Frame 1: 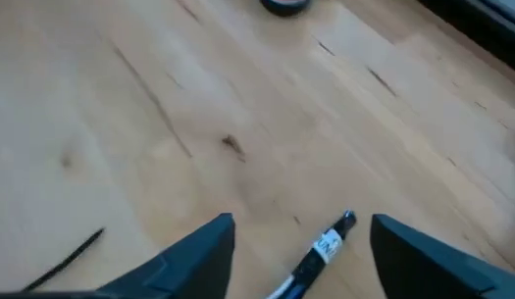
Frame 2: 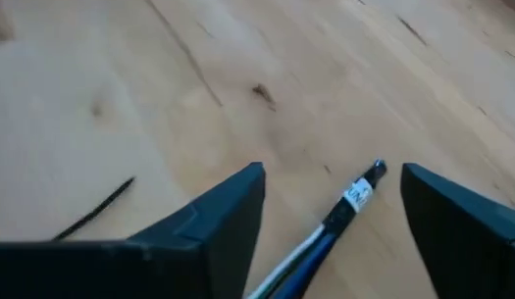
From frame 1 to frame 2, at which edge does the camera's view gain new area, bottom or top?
Bottom.
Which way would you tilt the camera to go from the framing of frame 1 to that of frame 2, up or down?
Down.
